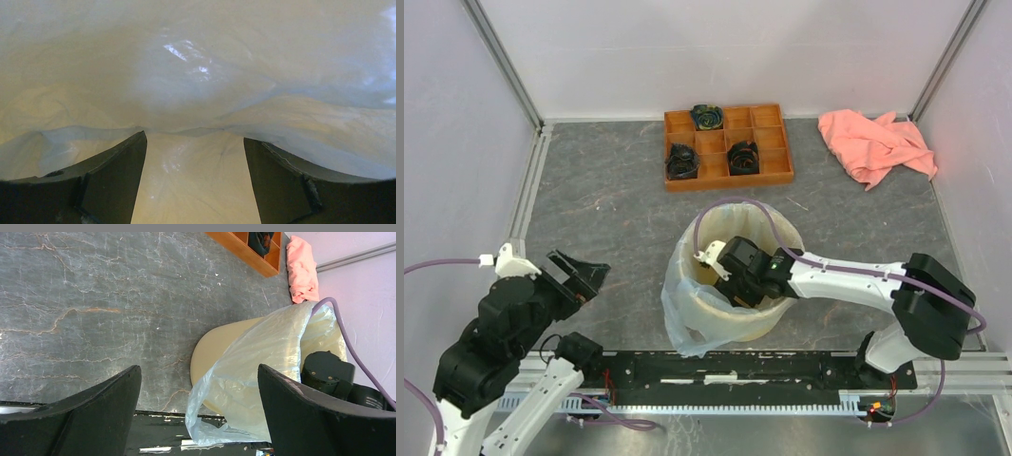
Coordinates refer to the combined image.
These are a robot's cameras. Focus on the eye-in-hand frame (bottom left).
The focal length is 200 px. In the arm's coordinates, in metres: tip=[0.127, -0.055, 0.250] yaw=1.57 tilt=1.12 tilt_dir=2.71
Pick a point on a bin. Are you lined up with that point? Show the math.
Bin: pixel (210, 353)
Where the gripper would land, going straight down: (104, 364)
Offset right in the image ≈ 0.183 m
Offset up in the image ≈ 0.019 m
Image right, in the arm's axes = (cos(yaw), sin(yaw)) = (cos(1.57), sin(1.57)) = (0.001, 1.000)
Image up, in the arm's axes = (-sin(yaw), cos(yaw)) = (-1.000, 0.001)
Move = offset right × image right + offset up × image up = 0.183 × (0.001, 1.000) + 0.019 × (-1.000, 0.001) = (-0.019, 0.183) m
Goal = tip + move = (0.127, -0.055) + (-0.019, 0.183) = (0.108, 0.128) m
Distance to move = √((-0.019)² + 0.183²) = 0.184 m
Lined up (within 0.02 m)? 0.184 ≥ 0.02, so no
